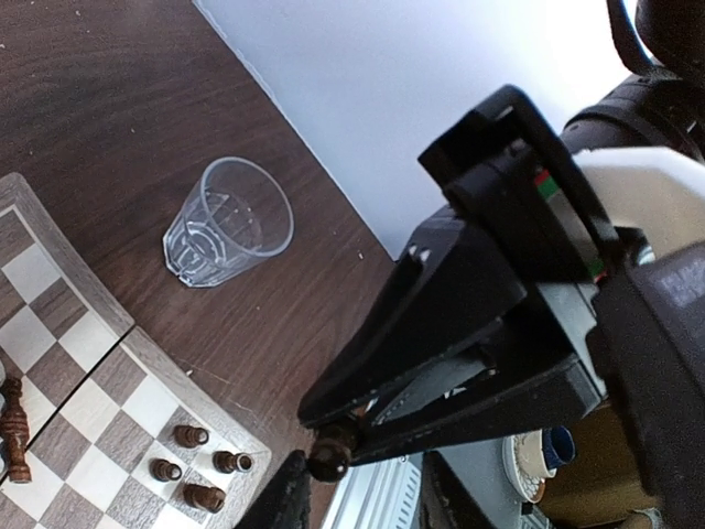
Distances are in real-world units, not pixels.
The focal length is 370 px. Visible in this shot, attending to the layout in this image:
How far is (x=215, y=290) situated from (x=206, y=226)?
0.332 feet

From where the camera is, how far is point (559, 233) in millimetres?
78

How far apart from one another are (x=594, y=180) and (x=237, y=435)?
0.27 meters

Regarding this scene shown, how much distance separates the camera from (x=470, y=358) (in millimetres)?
129

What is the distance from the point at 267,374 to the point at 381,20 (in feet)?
1.57

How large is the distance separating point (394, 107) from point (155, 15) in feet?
1.21

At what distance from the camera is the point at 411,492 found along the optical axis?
1.304ft

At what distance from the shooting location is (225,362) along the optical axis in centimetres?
29.3

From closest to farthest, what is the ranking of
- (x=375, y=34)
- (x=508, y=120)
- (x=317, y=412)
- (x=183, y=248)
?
(x=508, y=120)
(x=317, y=412)
(x=183, y=248)
(x=375, y=34)

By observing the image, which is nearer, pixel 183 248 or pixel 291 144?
pixel 183 248

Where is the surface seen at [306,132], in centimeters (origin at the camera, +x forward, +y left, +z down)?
(53.1, 8.5, -21.5)

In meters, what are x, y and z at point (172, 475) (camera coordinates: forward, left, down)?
(0.181, 0.114, 0.120)

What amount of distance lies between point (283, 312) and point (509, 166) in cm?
31.7

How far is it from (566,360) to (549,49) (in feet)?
1.62

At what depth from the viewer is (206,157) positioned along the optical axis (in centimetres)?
36.0

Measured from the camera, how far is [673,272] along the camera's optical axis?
37 mm

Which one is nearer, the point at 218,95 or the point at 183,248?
the point at 183,248

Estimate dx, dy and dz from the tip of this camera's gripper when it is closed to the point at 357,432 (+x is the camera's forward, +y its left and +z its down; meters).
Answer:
(0.016, 0.003, -0.004)

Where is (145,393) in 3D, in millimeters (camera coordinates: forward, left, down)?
(205, 141, 77)

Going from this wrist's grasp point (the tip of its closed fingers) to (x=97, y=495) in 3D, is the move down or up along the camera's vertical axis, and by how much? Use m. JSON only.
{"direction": "down", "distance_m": 0.075}

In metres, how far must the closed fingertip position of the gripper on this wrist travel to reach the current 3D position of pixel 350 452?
0.006

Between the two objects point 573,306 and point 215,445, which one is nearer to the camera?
point 573,306

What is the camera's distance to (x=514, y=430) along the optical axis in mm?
93

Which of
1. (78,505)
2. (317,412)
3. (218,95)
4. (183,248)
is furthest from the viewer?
(218,95)

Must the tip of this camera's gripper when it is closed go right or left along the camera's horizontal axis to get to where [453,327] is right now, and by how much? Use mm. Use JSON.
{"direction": "right", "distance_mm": 21}

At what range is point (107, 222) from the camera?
9.77 inches

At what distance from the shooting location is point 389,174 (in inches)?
22.28
